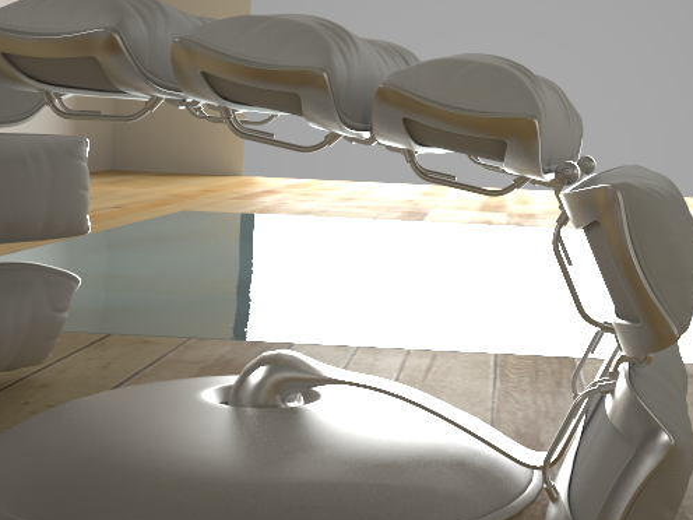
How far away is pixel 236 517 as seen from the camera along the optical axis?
1.01 metres

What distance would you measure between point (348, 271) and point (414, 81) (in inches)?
74.7

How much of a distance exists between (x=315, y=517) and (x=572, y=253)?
2457 millimetres

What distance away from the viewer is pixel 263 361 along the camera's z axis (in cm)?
122

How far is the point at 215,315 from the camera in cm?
214

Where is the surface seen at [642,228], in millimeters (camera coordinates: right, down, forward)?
(210, -21, 871)

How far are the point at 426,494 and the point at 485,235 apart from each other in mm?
2810

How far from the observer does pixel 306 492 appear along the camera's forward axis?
40.7 inches

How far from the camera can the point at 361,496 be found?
3.41 ft

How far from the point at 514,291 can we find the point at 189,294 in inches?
26.1

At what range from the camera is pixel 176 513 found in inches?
39.9

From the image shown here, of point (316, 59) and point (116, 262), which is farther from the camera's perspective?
point (116, 262)

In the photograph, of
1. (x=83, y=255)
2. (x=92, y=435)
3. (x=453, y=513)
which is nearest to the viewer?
(x=453, y=513)

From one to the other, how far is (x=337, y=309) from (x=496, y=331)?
0.32m

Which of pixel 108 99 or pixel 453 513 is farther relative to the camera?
pixel 108 99

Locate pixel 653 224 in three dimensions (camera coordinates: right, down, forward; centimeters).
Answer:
(22, -2, 87)

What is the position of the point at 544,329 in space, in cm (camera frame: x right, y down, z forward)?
(33, 12, 209)

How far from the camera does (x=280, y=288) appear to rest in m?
2.49

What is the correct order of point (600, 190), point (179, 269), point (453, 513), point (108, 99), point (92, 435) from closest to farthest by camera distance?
1. point (600, 190)
2. point (453, 513)
3. point (92, 435)
4. point (179, 269)
5. point (108, 99)

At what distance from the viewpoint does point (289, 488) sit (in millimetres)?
1036

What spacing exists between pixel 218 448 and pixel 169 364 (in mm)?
639

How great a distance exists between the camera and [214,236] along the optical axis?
137 inches

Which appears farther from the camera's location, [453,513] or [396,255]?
[396,255]
